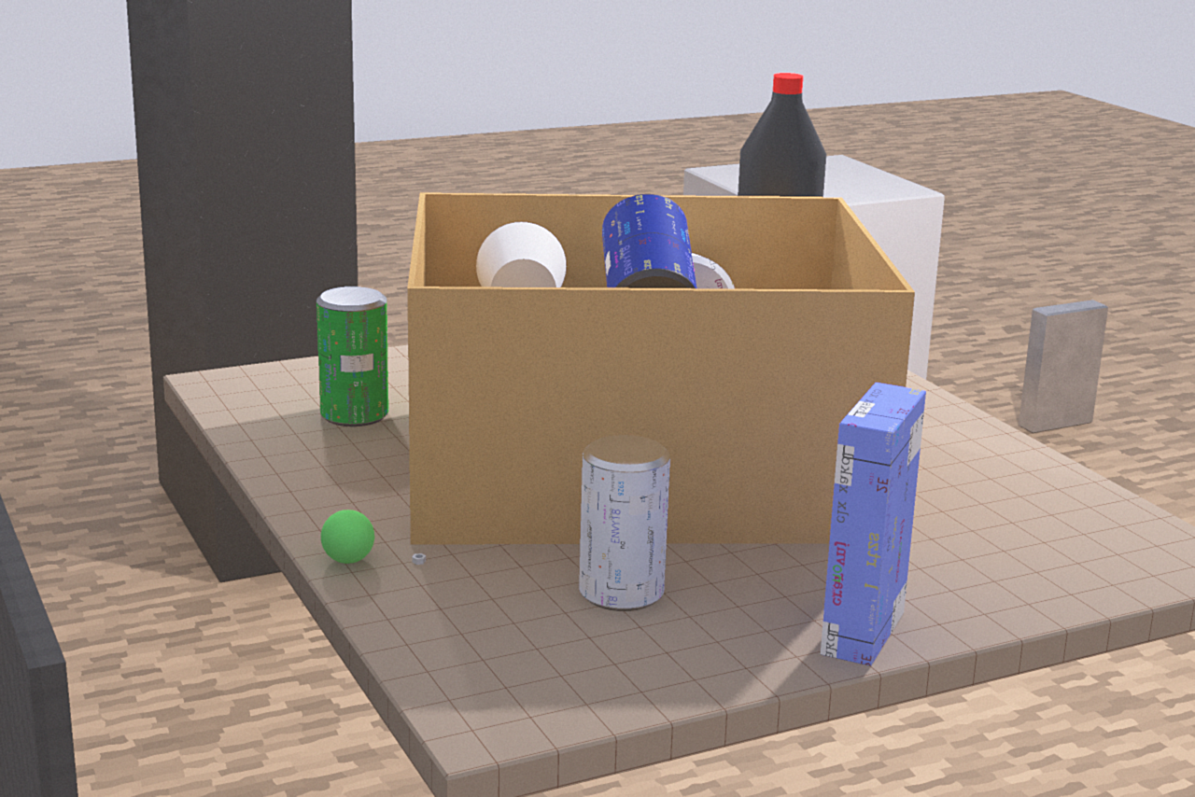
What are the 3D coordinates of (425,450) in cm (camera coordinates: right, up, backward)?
(-13.9, -4.2, -140.4)

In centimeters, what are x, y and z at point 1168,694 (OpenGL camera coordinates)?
(90.0, -46.7, -275.1)

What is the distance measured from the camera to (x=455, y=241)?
1648 millimetres

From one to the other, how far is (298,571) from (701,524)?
330 millimetres

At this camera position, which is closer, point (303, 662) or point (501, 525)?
point (501, 525)

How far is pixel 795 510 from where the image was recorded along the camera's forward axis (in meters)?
1.44

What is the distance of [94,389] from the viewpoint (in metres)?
3.87

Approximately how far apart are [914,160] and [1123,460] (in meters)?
2.74

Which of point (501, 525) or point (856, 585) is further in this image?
point (501, 525)

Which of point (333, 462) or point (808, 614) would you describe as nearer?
point (808, 614)

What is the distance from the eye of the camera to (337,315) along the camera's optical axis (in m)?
1.63

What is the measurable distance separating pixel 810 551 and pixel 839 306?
0.684 ft

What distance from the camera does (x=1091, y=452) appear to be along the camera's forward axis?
3.69 metres

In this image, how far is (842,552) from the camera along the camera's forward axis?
124.4 centimetres

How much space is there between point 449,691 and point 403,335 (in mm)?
3102

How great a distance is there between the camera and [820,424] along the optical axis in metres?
1.42

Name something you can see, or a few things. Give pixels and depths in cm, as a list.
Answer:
- cup (521, 258): 150.6 cm

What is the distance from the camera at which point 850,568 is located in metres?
1.25
